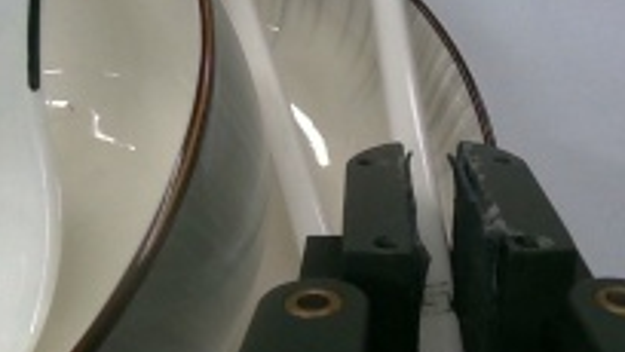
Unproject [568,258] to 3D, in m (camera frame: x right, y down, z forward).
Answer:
(0.030, 0.010, 0.075)

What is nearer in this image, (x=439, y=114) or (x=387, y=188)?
(x=387, y=188)

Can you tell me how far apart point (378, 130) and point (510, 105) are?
0.033 meters

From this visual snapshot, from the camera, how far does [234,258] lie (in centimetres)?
9.4

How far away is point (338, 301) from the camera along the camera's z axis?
74mm

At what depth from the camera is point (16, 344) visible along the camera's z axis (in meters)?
0.123

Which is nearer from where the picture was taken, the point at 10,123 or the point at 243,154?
the point at 243,154

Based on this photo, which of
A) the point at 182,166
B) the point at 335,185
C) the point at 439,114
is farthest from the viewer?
the point at 335,185

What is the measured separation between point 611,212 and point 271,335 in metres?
0.095

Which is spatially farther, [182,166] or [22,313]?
[22,313]

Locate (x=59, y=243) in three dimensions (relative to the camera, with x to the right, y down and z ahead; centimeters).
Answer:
(-4.5, 1.2, 12.6)

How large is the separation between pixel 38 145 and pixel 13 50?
0.053 ft

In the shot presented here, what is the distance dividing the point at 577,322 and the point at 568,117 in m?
0.090

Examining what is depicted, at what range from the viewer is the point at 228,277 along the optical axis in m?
0.094

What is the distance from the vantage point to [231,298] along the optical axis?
9.6 centimetres

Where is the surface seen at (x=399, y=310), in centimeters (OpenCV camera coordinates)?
(1.1, 1.6, 8.0)

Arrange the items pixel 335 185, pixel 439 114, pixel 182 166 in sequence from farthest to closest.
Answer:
pixel 335 185
pixel 439 114
pixel 182 166

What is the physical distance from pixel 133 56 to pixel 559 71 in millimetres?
95

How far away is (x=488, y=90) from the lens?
158 mm

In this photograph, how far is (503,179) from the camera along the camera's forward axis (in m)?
0.094

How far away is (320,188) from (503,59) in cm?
5.6

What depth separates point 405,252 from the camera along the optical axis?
79mm

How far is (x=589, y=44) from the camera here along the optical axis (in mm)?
156
